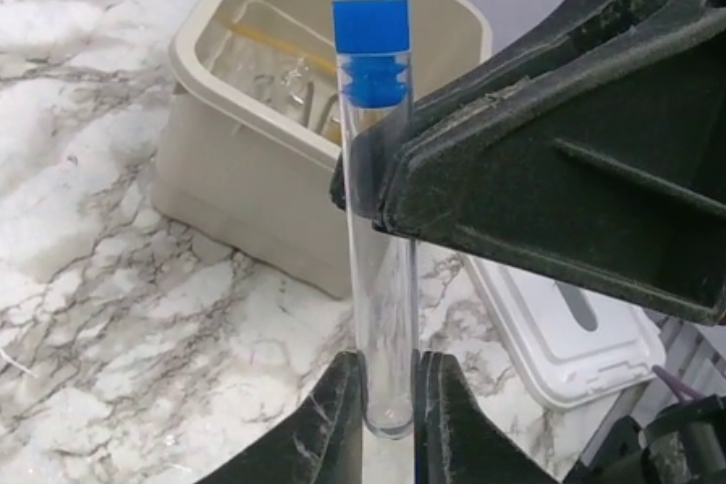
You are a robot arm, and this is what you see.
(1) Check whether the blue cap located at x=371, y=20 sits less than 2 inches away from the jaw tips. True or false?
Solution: False.
